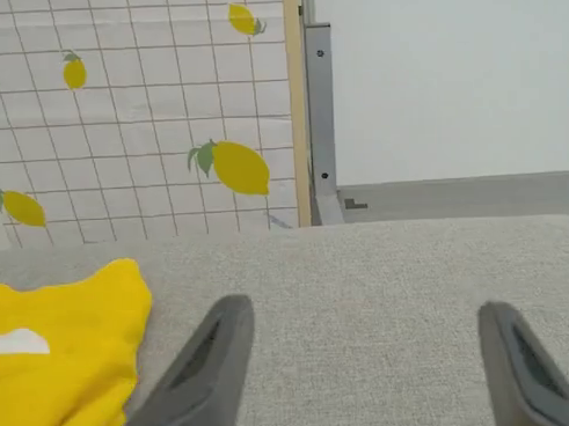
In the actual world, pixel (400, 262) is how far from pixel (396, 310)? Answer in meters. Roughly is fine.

0.06

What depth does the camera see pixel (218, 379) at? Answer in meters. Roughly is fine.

0.09

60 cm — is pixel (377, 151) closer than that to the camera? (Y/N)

N.

